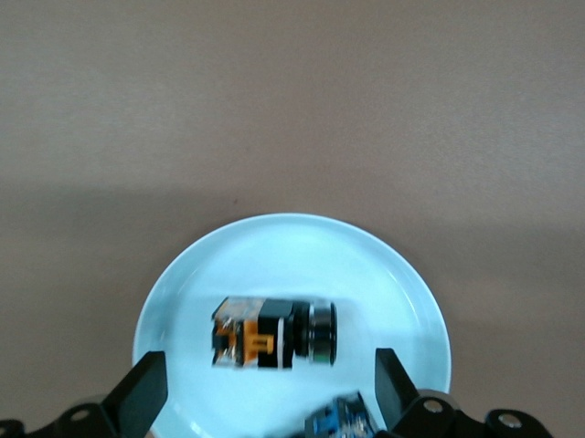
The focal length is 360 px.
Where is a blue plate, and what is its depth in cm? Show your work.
Pixel: (275, 255)
Edges: (134, 340), (438, 308)
Span in the image = sqrt((438 - 134)^2 + (340 - 308)^2) = 306 px
True span ≈ 17.8 cm
Depth = focal length * true span / span in the image = 360 * 17.8 / 306 = 20.9 cm
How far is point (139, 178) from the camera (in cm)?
21.7
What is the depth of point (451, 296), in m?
0.217
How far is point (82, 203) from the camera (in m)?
0.220
